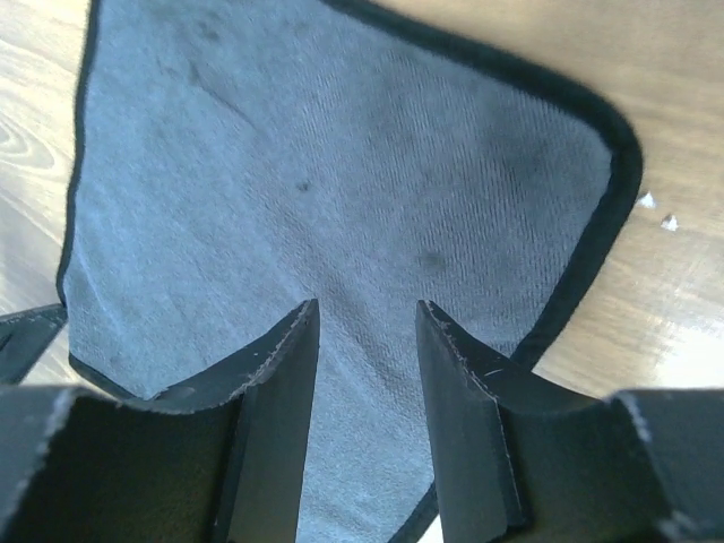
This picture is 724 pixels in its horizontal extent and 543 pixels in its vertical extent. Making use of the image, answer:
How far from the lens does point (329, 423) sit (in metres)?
0.24

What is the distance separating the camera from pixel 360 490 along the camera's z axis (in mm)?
241

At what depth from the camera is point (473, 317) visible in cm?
19.5

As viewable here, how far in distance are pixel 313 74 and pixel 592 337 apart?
0.576 ft

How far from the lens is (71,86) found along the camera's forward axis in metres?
0.30

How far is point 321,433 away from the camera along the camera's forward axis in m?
0.25

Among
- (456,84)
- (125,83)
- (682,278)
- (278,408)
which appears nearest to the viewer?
(278,408)

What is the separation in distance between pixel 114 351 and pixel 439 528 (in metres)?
0.26

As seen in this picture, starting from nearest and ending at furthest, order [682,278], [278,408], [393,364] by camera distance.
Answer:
[278,408] → [682,278] → [393,364]

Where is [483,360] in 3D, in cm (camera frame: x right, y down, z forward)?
(2.3, 2.1, 8.5)

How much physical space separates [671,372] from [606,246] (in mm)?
56

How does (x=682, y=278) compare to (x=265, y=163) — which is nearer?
(x=682, y=278)

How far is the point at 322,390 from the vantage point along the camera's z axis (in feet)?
0.79

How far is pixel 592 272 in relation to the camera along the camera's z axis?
169 millimetres

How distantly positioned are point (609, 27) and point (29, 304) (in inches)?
18.80

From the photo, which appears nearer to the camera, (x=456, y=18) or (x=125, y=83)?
(x=456, y=18)

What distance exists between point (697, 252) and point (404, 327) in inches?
4.79

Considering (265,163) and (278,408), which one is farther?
(265,163)

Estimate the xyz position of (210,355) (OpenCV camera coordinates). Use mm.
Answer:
(-105, 68, 280)

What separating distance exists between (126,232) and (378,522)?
0.25m

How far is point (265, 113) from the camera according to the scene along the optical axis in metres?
0.23

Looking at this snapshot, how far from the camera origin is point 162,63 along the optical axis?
25.6cm

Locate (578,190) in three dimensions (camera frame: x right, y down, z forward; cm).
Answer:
(8.1, -2.4, 16.9)
